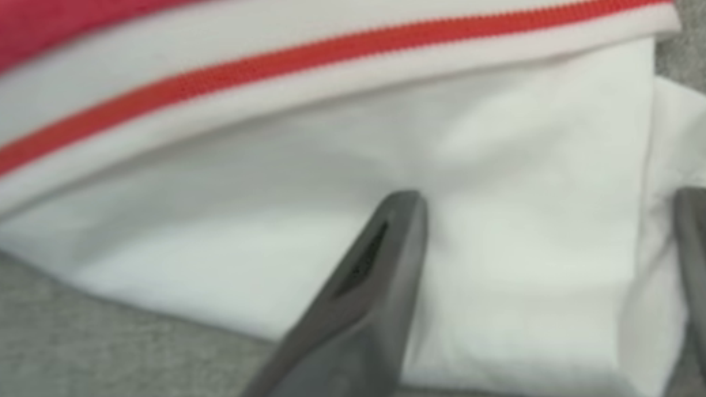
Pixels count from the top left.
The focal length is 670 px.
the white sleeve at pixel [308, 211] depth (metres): 0.106
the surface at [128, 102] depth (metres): 0.104
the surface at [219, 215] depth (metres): 0.109
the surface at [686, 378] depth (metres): 0.084
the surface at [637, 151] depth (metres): 0.092
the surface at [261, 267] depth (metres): 0.106
